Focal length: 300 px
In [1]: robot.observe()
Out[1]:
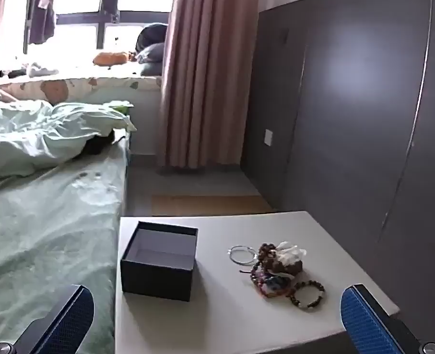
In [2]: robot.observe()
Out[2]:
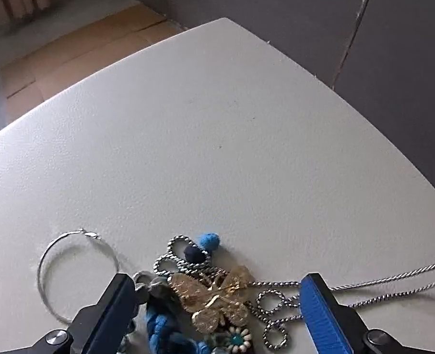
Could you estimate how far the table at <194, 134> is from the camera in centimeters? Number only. 18.7
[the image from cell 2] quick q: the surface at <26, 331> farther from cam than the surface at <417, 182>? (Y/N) N
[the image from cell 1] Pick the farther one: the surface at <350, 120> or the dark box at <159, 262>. surface at <350, 120>
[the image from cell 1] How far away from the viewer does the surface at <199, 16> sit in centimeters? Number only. 166.2
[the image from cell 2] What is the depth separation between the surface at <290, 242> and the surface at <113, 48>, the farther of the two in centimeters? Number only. 80.3
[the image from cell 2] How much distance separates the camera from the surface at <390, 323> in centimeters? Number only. 12.7
